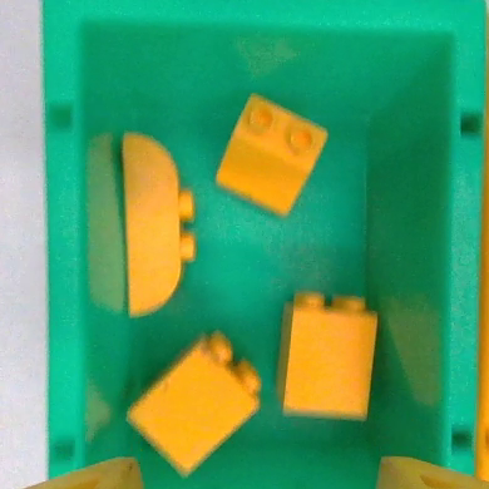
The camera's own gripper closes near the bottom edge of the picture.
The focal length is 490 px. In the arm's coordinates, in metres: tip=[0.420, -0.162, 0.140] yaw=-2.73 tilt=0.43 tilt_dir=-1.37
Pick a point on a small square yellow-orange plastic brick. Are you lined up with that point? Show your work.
Small square yellow-orange plastic brick: at (327, 341)
Where the gripper would land: (236, 389)
Error right in the image ~ 0.034 m
Error up in the image ~ 0.017 m
Image right, in the arm's axes = (cos(yaw), sin(yaw)) = (cos(-2.73), sin(-2.73)) = (-0.916, -0.400)
Image up, in the arm's axes = (-sin(yaw), cos(yaw)) = (0.400, -0.916)
Move = error right * image right + error up * image up = 0.034 * (-0.916, -0.400) + 0.017 * (0.400, -0.916) = (-0.024, -0.029) m
Target = tip + move = (0.420, -0.162) + (-0.024, -0.029) = (0.396, -0.191) m
Length of the move = sqrt((-0.024)**2 + (-0.029)**2) = 0.038 m
Lined up (within 0.02 m)? 0.038 >= 0.02, so no
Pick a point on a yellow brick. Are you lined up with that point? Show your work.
Yellow brick: at (273, 149)
Where the gripper would land: (236, 389)
Error right in the image ~ 0.015 m
Error up in the image ~ 0.086 m
Image right, in the arm's axes = (cos(yaw), sin(yaw)) = (cos(-2.73), sin(-2.73)) = (-0.916, -0.400)
Image up, in the arm's axes = (-sin(yaw), cos(yaw)) = (0.400, -0.916)
Move = error right * image right + error up * image up = 0.015 * (-0.916, -0.400) + 0.086 * (0.400, -0.916) = (0.021, -0.085) m
Target = tip + move = (0.420, -0.162) + (0.021, -0.085) = (0.441, -0.247) m
Length of the move = sqrt(0.021**2 + (-0.085)**2) = 0.088 m
Lined up (within 0.02 m)? 0.088 >= 0.02, so no
